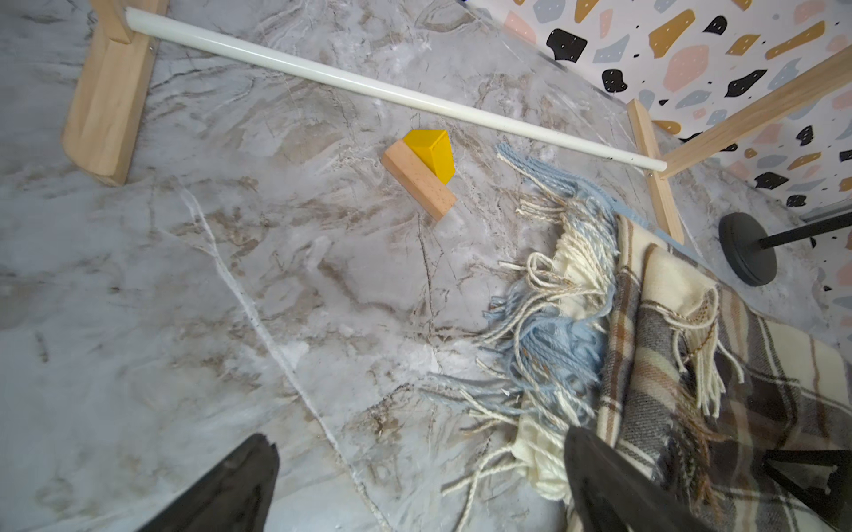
**Question:** When packing items in order from the camera's right side to its left side, would the gripper be packed after the blue fringe at pixel (553, 340)?
A: yes
B: no
**Answer:** A: yes

**Question:** If a robot asked for the item further left, in the camera's view, chose wrongly, which did it take, the blocks at pixel (422, 167) or the blue fringe at pixel (553, 340)?
A: the blue fringe
B: the blocks
**Answer:** A: the blue fringe

**Question:** If y counts upward from the bottom of the image, does max(y of the blocks at pixel (422, 167), y of the blue fringe at pixel (553, 340)) equal the y of the blocks at pixel (422, 167)?
A: no
B: yes
**Answer:** B: yes

